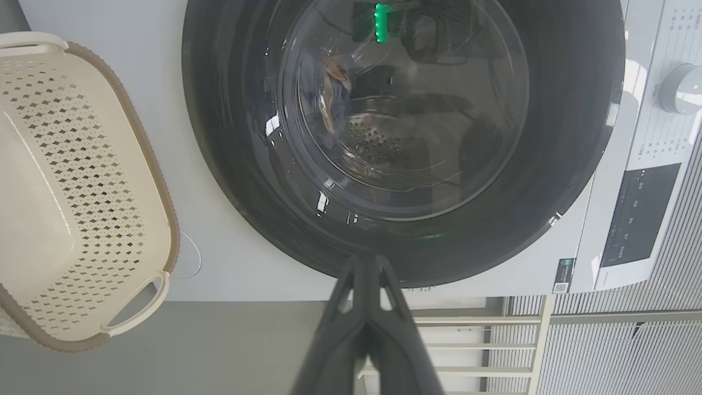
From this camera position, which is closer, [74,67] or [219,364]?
[74,67]

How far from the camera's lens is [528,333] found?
5.192ft

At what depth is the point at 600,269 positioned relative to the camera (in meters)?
0.457

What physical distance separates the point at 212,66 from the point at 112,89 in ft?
0.422

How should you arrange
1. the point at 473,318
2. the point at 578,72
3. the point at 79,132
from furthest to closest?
1. the point at 473,318
2. the point at 79,132
3. the point at 578,72

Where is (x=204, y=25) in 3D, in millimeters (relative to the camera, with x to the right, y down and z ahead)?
(-149, -174, 364)

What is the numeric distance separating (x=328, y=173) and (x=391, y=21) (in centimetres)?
19.8

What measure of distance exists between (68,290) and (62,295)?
1.0cm

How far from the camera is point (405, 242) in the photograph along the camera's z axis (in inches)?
17.82

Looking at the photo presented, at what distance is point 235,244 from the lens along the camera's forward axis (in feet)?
1.710

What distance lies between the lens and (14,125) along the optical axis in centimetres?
41.3

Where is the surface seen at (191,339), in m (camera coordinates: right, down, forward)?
(-0.311, 0.279, 0.698)

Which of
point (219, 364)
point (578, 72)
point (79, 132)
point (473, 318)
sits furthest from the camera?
point (473, 318)

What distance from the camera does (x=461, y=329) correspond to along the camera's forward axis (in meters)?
1.630

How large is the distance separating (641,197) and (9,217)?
75.0 cm

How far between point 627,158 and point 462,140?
0.633 ft

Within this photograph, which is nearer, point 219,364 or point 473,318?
point 219,364

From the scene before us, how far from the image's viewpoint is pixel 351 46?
40.6 centimetres

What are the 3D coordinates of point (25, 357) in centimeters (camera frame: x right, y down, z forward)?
(-37.2, 18.3, 40.4)

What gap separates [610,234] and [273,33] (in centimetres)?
48.2

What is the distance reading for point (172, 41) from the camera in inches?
15.85

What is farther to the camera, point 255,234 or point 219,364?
point 219,364

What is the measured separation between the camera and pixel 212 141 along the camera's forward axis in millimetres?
413
